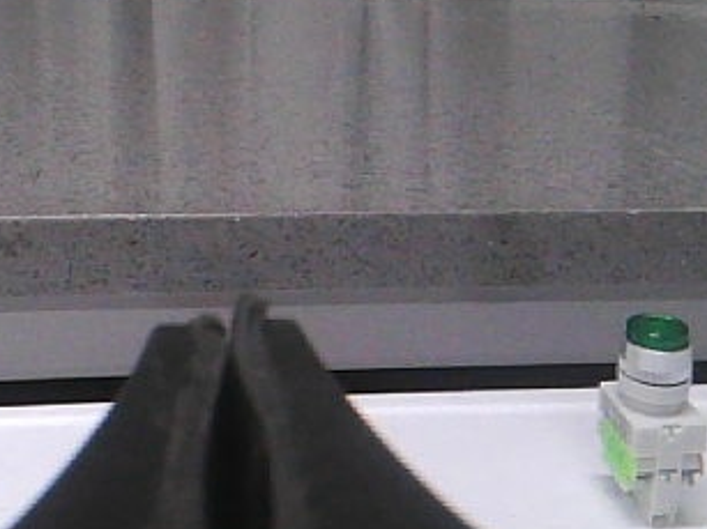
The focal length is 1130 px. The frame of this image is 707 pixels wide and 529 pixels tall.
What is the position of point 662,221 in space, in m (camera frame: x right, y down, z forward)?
(0.144, -0.021, 0.557)

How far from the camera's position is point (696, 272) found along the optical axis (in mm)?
573

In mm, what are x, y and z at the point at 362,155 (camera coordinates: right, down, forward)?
(5, -59, 614)

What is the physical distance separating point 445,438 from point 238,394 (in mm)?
437

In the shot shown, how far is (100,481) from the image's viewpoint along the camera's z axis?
0.087 metres

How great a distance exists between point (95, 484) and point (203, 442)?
1.3 centimetres

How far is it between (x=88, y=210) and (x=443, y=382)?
198 mm

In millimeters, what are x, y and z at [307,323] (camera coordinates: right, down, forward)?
(-23, 29, 561)

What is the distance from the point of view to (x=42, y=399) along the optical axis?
1.790 feet

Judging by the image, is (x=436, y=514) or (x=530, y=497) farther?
(x=530, y=497)

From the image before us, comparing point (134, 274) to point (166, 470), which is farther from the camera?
point (134, 274)

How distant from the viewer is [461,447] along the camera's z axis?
0.532 m

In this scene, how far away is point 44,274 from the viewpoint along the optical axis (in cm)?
50.9

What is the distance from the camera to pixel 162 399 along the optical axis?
0.103 meters

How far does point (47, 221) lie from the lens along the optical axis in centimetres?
49.9

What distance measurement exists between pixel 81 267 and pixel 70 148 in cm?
11.2

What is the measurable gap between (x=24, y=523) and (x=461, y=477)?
0.443 m

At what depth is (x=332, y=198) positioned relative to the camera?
544 mm

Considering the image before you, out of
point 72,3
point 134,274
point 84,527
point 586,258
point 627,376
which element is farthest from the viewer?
point 72,3

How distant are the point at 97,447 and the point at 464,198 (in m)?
0.469

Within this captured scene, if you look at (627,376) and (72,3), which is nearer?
(627,376)

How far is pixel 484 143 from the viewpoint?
643 mm

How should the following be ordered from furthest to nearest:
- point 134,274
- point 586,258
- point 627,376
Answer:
point 586,258 → point 134,274 → point 627,376
